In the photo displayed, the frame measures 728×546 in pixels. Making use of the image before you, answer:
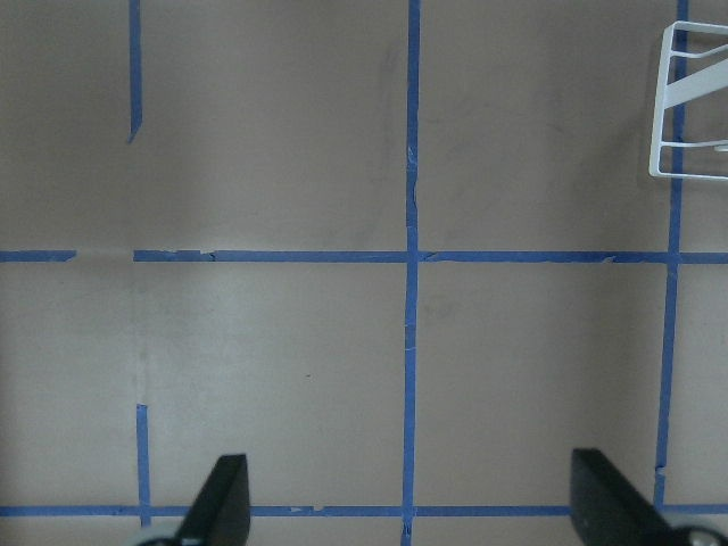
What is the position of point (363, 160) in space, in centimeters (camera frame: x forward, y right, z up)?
(47.1, -0.6, 9.7)

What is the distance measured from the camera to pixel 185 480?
49.2cm

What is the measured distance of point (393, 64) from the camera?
465 mm

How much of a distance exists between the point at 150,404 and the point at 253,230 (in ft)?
0.61

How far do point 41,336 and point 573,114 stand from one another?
1.714ft

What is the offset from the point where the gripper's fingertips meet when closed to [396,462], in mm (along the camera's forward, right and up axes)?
(334, 13, -121)

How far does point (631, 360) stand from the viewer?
1.605ft

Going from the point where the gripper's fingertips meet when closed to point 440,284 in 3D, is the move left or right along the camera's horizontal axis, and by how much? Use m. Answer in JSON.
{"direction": "right", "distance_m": 0.053}

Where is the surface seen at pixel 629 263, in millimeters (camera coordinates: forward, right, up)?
(482, 238, 6)

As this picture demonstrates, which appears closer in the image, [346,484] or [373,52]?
[373,52]

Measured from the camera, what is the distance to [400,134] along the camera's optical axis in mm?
470

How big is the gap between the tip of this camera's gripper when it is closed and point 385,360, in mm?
327

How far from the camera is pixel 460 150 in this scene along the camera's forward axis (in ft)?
1.55

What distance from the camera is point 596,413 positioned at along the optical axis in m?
0.49

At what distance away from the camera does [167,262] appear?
47.5cm

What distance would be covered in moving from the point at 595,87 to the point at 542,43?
6.2 centimetres

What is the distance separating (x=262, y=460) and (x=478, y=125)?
0.37m

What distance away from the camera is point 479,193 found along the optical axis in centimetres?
47.5

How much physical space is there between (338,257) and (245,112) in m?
0.15

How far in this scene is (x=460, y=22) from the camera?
1.518 feet

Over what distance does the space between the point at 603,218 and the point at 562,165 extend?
62mm

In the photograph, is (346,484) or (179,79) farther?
(346,484)

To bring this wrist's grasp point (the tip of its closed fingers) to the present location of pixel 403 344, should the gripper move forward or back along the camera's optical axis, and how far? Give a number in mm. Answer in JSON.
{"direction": "forward", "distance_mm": 325}

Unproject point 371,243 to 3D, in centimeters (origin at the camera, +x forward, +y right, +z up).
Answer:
(47.7, 0.1, 2.3)
